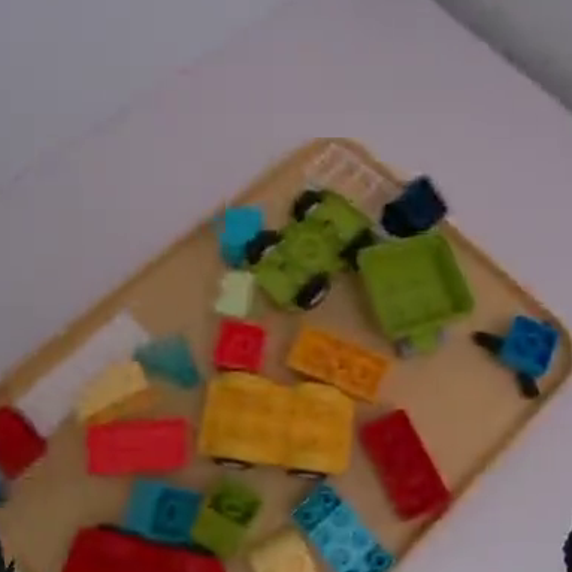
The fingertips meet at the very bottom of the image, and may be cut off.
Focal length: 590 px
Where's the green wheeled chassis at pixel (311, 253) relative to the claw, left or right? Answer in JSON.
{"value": "right"}

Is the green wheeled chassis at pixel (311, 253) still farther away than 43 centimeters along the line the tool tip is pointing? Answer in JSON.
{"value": false}

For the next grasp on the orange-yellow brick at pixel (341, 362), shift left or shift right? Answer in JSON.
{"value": "right"}

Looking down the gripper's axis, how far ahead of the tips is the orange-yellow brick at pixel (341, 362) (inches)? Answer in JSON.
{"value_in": 10.9}

